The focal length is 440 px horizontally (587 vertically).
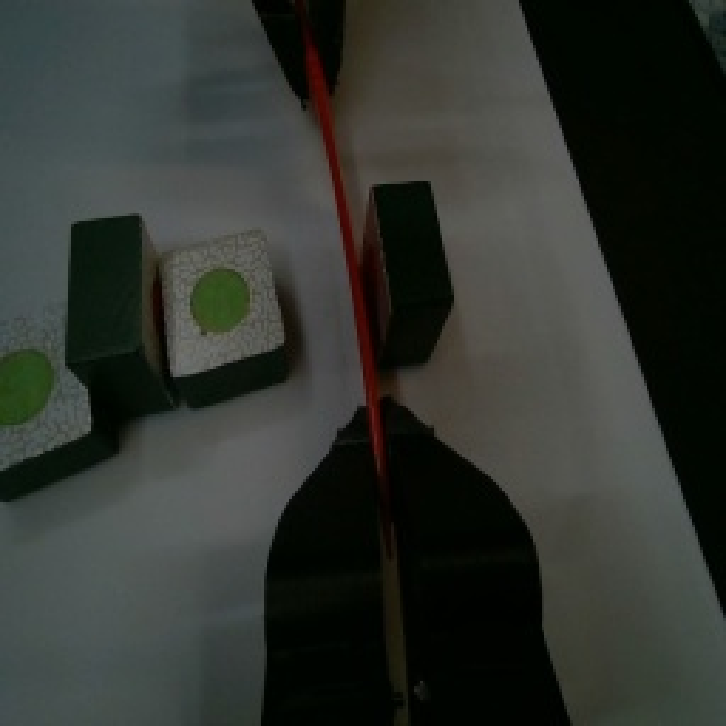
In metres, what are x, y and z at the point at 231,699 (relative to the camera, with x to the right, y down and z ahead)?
(-0.035, 0.065, 0.112)

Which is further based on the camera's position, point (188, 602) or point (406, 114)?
point (406, 114)

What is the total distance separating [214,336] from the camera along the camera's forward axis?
0.121 m

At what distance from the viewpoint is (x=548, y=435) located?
0.458 feet

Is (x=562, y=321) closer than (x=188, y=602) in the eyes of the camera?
No

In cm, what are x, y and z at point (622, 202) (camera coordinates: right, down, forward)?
(9.8, -4.6, 16.6)

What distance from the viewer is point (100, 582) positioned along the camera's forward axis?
0.118 metres

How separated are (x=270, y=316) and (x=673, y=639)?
0.445 feet

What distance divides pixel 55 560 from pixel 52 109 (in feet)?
0.392

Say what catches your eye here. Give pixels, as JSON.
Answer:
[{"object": "red knife", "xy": [347, 250]}]

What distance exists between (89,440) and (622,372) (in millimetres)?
164

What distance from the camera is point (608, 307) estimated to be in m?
0.153

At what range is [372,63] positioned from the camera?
0.175 m

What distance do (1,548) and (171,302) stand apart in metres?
0.069

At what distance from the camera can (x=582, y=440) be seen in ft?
0.459

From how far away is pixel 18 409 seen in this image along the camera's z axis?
4.42 inches

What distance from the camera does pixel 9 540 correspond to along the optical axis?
0.120 metres
